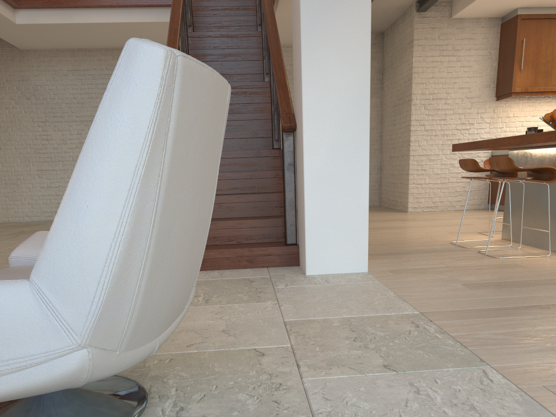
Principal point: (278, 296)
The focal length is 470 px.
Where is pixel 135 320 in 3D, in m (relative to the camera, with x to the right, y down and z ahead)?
(-0.34, 0.06, 1.14)

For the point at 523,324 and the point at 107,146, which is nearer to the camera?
the point at 107,146

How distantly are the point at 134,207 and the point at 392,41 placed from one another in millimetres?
8329

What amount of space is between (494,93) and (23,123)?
7867 mm

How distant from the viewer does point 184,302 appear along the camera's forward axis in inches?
57.8

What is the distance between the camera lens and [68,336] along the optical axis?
3.32 ft

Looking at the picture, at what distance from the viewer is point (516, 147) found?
422cm

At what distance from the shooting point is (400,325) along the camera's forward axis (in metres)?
2.22

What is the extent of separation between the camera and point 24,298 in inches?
39.0

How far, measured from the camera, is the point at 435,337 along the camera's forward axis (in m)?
2.04

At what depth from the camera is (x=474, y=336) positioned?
2036 millimetres

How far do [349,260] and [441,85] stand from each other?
5.24 meters

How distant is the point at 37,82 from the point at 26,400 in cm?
851

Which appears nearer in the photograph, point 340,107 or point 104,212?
point 104,212

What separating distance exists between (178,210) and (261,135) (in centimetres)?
372

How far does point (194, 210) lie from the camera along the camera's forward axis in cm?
125

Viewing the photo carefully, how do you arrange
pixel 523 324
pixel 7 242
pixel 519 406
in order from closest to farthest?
pixel 519 406 < pixel 523 324 < pixel 7 242

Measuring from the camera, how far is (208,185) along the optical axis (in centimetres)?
131

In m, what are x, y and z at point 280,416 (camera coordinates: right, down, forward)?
(0.01, 0.36, 1.44)

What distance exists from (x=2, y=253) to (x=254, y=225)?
2.89m

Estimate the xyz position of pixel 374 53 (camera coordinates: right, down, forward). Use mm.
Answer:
(1731, -4346, 8456)

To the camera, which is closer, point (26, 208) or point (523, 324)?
point (523, 324)

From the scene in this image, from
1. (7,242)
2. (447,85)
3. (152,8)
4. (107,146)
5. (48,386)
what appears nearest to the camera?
(107,146)
